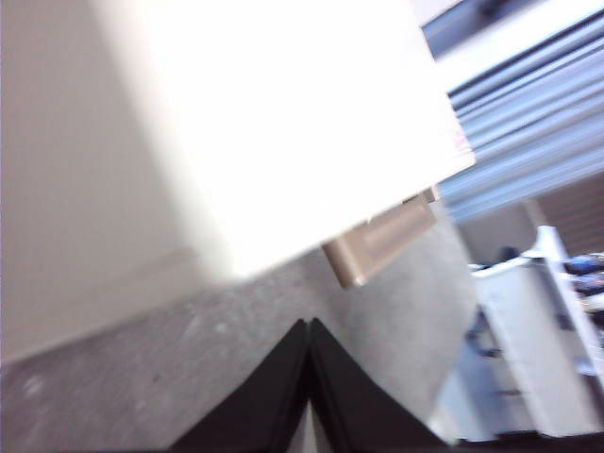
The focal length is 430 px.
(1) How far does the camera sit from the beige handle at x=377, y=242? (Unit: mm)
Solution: The camera is 211 mm from the beige handle at x=377, y=242.
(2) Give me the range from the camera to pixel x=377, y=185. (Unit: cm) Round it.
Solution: The depth is 20 cm.
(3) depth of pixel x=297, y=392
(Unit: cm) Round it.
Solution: About 10 cm from the camera.
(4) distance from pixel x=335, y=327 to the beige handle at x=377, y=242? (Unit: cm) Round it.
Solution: It comes to 31 cm.
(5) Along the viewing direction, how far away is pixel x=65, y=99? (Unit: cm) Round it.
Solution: Around 12 cm.
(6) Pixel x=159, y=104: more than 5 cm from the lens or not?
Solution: yes
